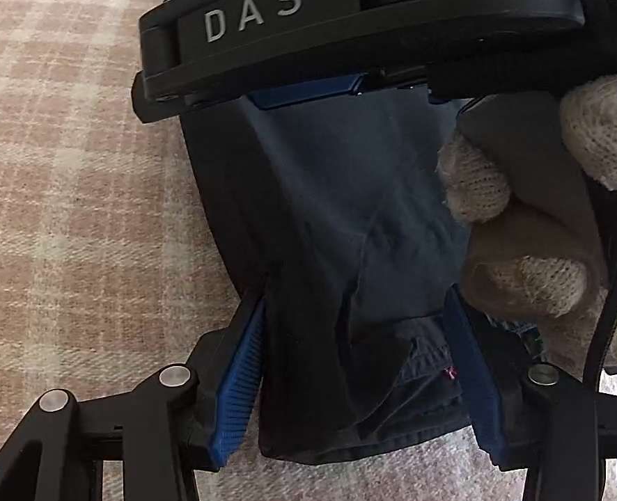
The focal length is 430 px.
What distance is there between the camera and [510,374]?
80 millimetres

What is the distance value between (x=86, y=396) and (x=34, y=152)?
0.10 meters

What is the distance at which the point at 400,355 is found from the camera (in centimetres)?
14.5

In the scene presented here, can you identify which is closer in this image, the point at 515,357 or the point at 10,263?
the point at 515,357

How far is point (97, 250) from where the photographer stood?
0.450 ft

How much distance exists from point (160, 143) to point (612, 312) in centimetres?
16.7

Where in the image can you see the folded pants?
(342, 208)

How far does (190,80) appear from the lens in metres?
0.07

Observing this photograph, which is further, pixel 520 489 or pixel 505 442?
pixel 520 489

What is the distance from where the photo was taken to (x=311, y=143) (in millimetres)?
184

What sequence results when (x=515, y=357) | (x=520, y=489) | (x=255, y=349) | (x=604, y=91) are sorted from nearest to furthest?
(x=604, y=91) < (x=515, y=357) < (x=255, y=349) < (x=520, y=489)

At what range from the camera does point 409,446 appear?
13.8 cm

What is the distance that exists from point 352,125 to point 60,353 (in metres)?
0.16

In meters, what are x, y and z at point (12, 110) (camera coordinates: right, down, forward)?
(-0.132, -0.053, 0.147)

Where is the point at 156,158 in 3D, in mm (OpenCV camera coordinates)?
(-63, -35, 164)

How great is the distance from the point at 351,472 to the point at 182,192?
119 mm

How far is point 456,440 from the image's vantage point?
14.6 cm

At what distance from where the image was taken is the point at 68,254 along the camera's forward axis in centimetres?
13.2
